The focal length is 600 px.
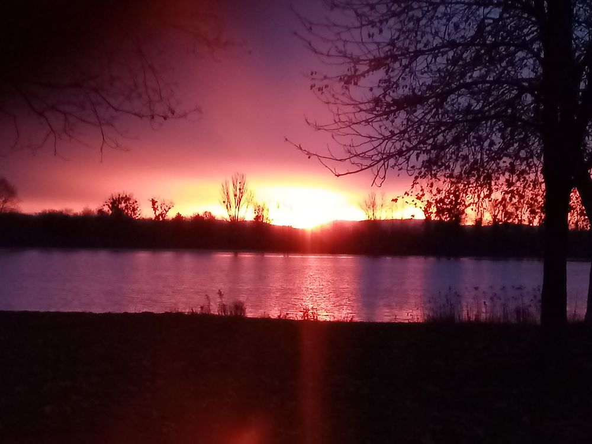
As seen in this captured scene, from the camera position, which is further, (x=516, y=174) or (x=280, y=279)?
(x=280, y=279)

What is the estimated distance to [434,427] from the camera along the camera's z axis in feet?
22.0

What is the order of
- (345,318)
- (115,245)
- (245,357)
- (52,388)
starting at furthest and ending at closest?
(115,245) → (345,318) → (245,357) → (52,388)

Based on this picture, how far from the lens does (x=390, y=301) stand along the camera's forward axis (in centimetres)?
2200

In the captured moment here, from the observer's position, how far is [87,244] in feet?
169

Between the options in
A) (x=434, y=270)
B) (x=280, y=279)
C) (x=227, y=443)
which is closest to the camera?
(x=227, y=443)

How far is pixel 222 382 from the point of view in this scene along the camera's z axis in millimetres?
7906

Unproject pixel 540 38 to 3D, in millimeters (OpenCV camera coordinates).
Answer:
(3502, -2621, 8648)

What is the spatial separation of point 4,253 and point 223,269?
59.2ft

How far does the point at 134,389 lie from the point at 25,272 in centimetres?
2430

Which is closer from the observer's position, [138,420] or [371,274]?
[138,420]

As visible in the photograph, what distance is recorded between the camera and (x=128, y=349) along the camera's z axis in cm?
918

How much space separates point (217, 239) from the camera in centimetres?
5447

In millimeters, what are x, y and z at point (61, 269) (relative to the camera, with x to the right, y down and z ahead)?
(-12424, 2522, 32000)

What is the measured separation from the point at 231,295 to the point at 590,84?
1574 cm

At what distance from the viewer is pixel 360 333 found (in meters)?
10.9

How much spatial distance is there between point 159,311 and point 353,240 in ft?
113

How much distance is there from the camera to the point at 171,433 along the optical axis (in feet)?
20.4

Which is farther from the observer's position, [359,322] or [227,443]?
[359,322]

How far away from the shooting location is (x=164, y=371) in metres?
8.22

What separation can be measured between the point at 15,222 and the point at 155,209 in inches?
613

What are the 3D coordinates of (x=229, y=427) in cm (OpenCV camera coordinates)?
(-71, 220, 648)

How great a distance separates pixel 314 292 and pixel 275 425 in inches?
690
